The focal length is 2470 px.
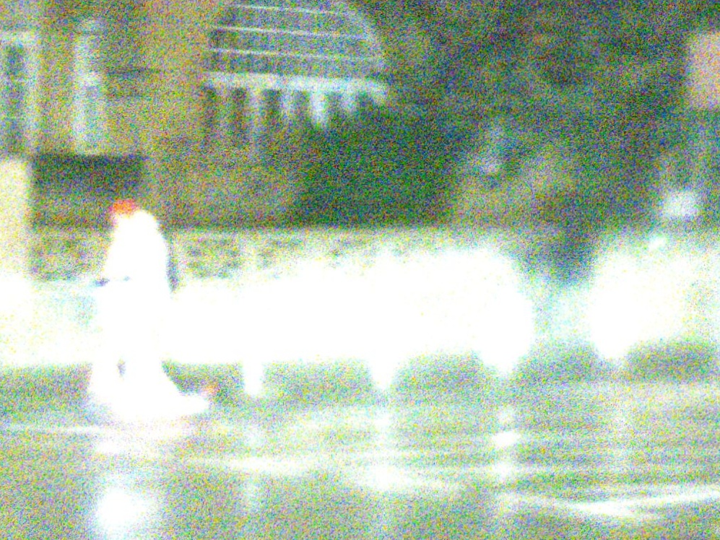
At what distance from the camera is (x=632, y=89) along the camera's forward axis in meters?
27.4

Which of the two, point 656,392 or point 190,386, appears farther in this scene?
point 656,392

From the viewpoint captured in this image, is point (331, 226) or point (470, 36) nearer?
point (331, 226)

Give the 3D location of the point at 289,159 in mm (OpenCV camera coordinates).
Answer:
(-777, -1199, 27187)

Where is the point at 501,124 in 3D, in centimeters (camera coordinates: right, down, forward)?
(176, -179, 3066)

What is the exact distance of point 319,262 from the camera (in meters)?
25.8

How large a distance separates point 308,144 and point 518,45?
11.9ft

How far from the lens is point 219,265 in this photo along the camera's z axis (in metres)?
24.9

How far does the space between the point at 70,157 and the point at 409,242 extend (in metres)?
4.48

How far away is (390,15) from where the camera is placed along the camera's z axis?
31.6 metres

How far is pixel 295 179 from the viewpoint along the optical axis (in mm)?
27236

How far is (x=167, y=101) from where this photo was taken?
29.3 m

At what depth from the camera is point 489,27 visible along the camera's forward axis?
97.5ft

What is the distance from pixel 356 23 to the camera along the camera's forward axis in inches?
1237

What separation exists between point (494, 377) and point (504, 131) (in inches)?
347

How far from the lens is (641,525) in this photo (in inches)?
484

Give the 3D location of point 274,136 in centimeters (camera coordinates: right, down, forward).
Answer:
(-94, -146, 2717)

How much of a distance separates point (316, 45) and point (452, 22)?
335 cm

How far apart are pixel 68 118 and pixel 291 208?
4.59 m

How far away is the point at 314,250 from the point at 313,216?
432 cm

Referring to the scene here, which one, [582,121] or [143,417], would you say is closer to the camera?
[143,417]

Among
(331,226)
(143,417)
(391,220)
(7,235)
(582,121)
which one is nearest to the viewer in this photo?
(143,417)

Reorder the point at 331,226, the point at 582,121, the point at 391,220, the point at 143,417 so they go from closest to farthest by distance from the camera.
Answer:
the point at 143,417 → the point at 331,226 → the point at 582,121 → the point at 391,220
